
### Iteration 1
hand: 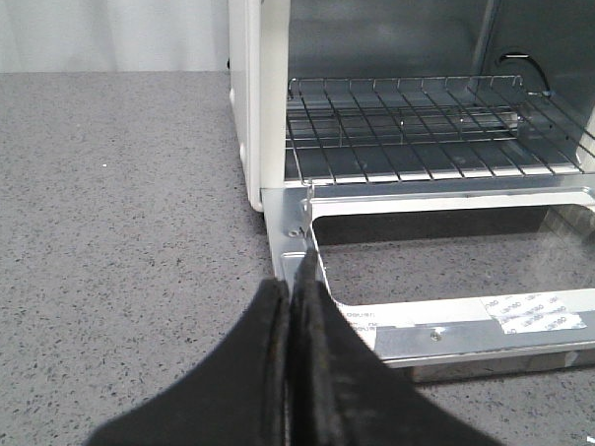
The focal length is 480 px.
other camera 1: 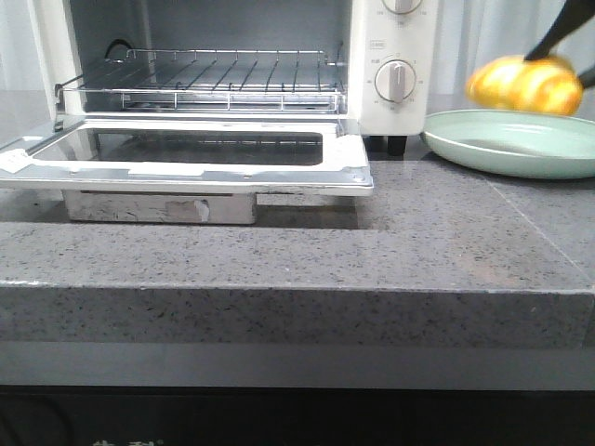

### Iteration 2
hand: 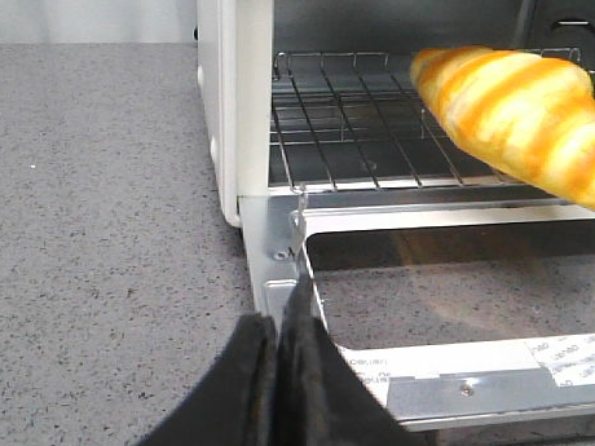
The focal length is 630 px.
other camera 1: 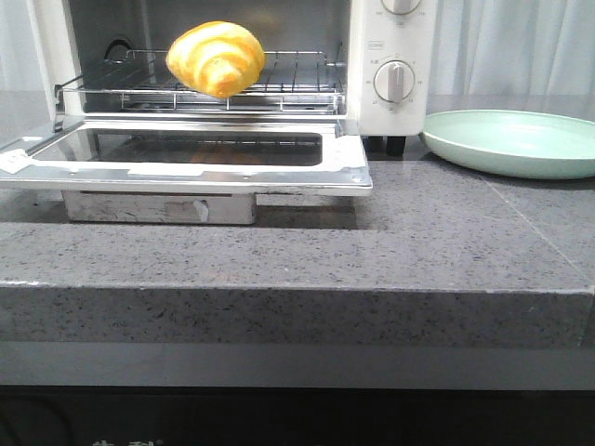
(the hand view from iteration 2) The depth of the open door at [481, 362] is 0.28 meters.
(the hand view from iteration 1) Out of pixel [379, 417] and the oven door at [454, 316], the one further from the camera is the oven door at [454, 316].
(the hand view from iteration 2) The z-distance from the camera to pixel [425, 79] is 0.39 meters.
